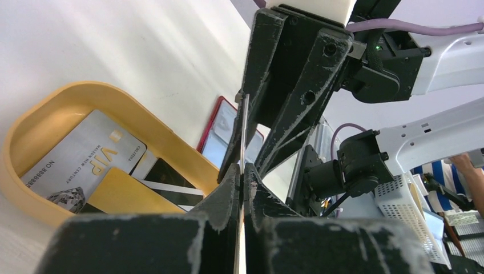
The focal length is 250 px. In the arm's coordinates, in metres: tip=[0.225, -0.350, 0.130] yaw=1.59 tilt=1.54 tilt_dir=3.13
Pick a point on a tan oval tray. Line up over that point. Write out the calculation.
Tan oval tray: at (41, 128)
Spot straight below the gripper: (152, 213)
Offset right in the picture ≈ -0.097 m
Offset up in the picture ≈ 0.038 m
Picture right, in the arm's axes = (cos(yaw), sin(yaw)) = (cos(1.59), sin(1.59)) = (-0.019, 1.000)
Picture up, in the arm's axes = (-sin(yaw), cos(yaw)) = (-1.000, -0.019)
Move = offset right · picture right + offset up · picture up = -0.097 · (-0.019, 1.000) + 0.038 · (-1.000, -0.019) = (-0.036, -0.098) m
New position = tip + move = (0.225, -0.350) + (-0.036, -0.098) = (0.189, -0.448) m
Distance to move = √((-0.036)² + (-0.098)²) = 0.104 m
Already lined up (within 0.02 m)? 0.104 ≥ 0.02, so no
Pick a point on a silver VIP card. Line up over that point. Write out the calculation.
Silver VIP card: at (98, 146)
Spot straight below the gripper: (152, 213)
Offset right in the picture ≈ -0.058 m
Offset up in the picture ≈ 0.040 m
Picture right, in the arm's axes = (cos(yaw), sin(yaw)) = (cos(1.59), sin(1.59)) = (-0.019, 1.000)
Picture up, in the arm's axes = (-sin(yaw), cos(yaw)) = (-1.000, -0.019)
Move = offset right · picture right + offset up · picture up = -0.058 · (-0.019, 1.000) + 0.040 · (-1.000, -0.019) = (-0.039, -0.059) m
New position = tip + move = (0.225, -0.350) + (-0.039, -0.059) = (0.186, -0.409) m
Distance to move = √((-0.039)² + (-0.059)²) = 0.071 m
Already lined up (within 0.02 m)? 0.071 ≥ 0.02, so no
